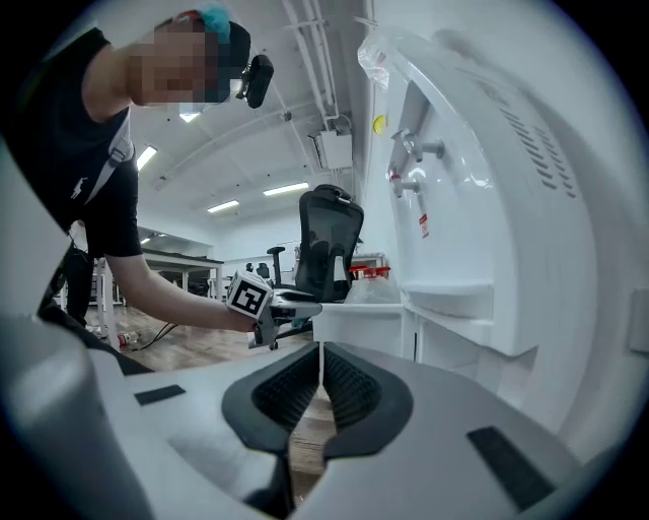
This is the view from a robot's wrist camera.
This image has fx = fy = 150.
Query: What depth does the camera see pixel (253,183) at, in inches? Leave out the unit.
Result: 148.8
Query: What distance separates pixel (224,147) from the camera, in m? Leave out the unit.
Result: 2.372
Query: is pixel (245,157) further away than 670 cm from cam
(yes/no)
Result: No
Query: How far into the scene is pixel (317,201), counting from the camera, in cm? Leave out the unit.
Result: 85.3
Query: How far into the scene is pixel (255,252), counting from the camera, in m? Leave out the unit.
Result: 4.862
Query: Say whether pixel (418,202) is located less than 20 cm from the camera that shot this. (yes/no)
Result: No
